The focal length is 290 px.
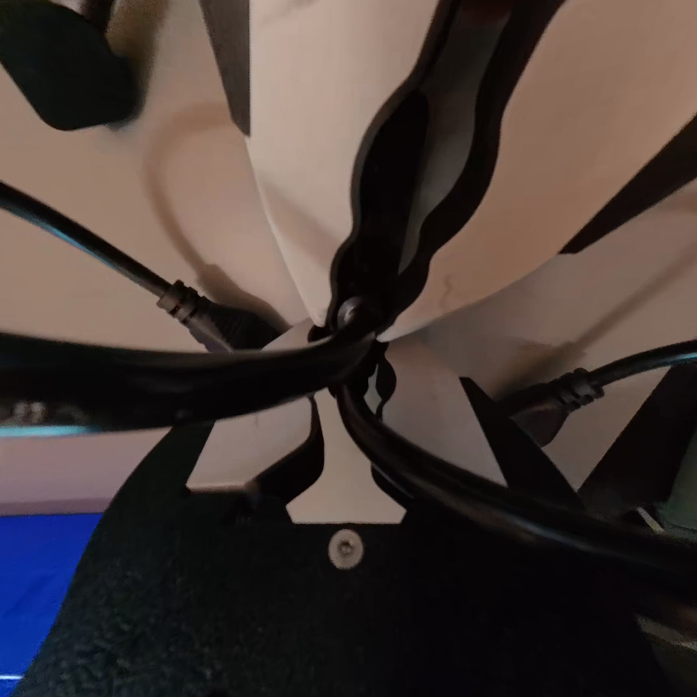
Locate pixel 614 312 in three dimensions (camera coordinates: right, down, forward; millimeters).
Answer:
(147, -20, 162)

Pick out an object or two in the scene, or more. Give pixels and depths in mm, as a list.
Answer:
- blue bin [34,603]: 187 mm

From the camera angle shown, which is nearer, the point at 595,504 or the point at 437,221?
the point at 437,221

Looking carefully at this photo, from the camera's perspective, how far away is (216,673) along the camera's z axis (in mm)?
37

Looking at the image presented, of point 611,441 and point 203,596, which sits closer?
point 203,596

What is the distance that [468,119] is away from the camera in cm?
12.7

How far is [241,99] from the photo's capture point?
0.051 m

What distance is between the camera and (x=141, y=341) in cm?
18.1

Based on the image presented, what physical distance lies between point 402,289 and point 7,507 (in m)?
0.392

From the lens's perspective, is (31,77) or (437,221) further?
(31,77)

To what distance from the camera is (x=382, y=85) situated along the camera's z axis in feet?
0.150

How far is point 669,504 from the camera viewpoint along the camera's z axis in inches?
9.39

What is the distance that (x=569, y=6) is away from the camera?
37mm

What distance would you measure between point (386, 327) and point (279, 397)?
1.79 inches

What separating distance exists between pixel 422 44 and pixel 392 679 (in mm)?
85

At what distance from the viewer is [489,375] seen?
18.3cm

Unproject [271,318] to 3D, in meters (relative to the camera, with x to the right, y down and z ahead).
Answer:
(-0.045, -0.018, 0.171)

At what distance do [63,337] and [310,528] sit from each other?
0.710 feet
